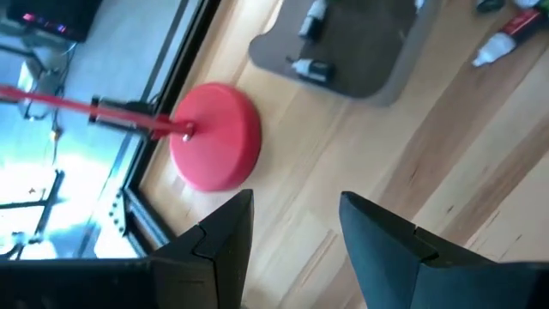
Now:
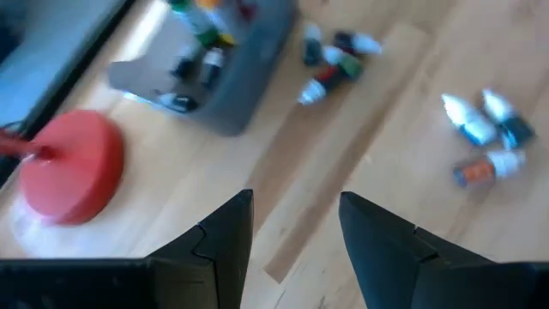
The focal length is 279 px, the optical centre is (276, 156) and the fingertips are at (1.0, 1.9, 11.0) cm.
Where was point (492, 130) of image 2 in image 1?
out of view
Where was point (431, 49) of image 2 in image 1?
out of view
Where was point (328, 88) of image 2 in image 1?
[520, 42]
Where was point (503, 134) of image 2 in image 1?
out of view
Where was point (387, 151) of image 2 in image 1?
out of view
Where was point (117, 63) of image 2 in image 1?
[256, 39]
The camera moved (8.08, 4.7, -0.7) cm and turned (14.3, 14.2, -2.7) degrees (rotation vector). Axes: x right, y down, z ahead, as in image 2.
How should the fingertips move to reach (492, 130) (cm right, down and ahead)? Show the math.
In image 1: out of view, so can't triangulate
Depth ≈ 21.6 cm
Right of the camera ≈ 17.0 cm
Down from the camera ≈ -2.0 cm
Offset = (right, down, depth) − fingertips = (17.0, -2.0, 21.6) − (1.0, 1.9, 11.0) = (16.0, -3.9, 10.6) cm
Between the fingers? no
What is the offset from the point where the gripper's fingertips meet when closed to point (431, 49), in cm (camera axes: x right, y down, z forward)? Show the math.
In image 1: out of view, so can't triangulate
Depth ≈ 26.6 cm
Right of the camera ≈ 14.9 cm
Down from the camera ≈ -10.4 cm
Offset = (right, down, depth) − fingertips = (14.9, -10.4, 26.6) − (1.0, 1.9, 11.0) = (13.9, -12.3, 15.6) cm
Between the fingers? no
